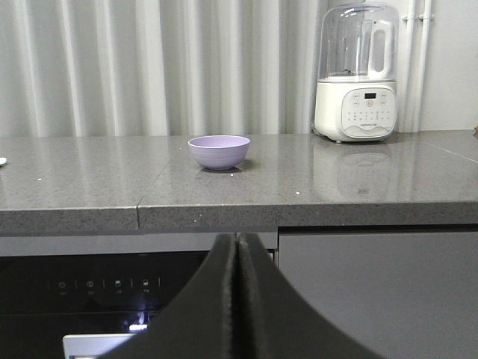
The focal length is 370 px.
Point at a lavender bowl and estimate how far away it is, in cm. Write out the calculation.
Position in the image: (221, 151)
Endpoints: (190, 152), (246, 152)
Apparent size = 246 - 190 = 56 px
Real size ≈ 11.5 cm
Depth = focal length · real size / apparent size = 370 · 11.5 / 56 = 76.0 cm
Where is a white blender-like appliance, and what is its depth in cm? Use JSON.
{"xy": [355, 101], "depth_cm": 96.4}
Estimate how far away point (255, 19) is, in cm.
113.6
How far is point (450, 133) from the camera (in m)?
1.147
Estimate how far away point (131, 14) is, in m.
1.140
